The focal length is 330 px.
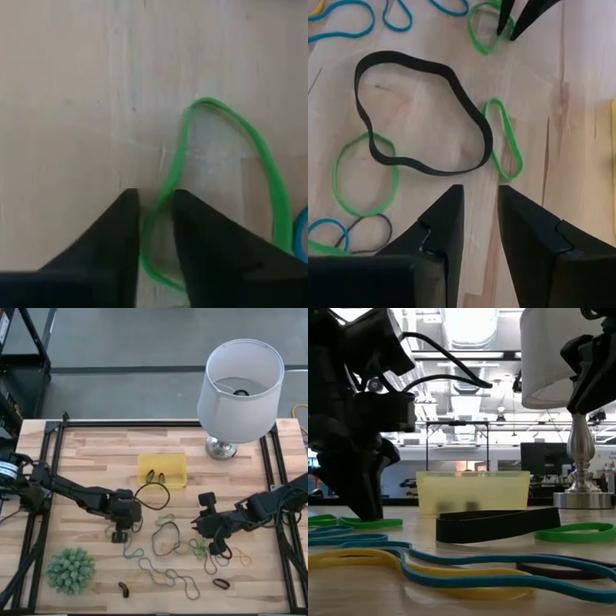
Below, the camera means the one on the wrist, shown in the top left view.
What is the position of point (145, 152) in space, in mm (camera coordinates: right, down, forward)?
(-3, 0, 94)

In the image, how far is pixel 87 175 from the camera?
9.3 cm

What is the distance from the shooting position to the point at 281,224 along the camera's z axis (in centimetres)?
9.6

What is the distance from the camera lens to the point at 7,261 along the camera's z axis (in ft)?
0.300

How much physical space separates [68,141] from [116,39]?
32 mm

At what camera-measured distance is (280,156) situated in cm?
9.7

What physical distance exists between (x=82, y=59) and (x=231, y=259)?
0.214 feet

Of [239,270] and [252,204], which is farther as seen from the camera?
[252,204]

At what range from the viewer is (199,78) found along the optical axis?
95 millimetres

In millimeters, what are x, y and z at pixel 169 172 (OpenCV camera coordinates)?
(4, 5, 95)

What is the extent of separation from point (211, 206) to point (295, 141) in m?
0.031

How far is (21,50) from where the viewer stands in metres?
0.090

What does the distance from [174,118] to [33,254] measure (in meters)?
0.056

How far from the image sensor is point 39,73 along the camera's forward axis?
9.1 cm

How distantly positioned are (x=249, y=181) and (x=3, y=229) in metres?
0.073

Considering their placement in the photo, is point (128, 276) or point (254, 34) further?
point (254, 34)

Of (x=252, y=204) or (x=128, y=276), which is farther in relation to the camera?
(x=252, y=204)

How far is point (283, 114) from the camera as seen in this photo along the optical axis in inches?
3.82

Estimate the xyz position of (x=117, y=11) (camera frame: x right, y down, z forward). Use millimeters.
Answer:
(-11, -41, 92)

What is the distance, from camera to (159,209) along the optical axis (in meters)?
0.095

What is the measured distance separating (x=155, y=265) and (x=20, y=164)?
0.048m
